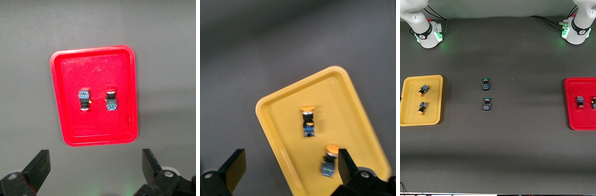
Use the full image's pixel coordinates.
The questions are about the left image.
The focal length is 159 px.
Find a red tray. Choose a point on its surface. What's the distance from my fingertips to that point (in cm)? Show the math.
Where the fingertips would meet: pixel (96, 159), depth ≈ 16.4 cm
Red tray: pixel (97, 73), depth ≈ 53.1 cm
Forward = object depth − fingertip depth = 53.1 − 16.4 = 36.7 cm
Right of the fingertips ≈ -2.1 cm
Down from the fingertips ≈ -14.9 cm
Total distance = √(forward² + right² + down²) = √(36.7² + (-2.1)² + (-14.9)²) = 39.7 cm
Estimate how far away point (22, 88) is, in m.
0.55
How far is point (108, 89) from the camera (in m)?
0.54
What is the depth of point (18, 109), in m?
0.57
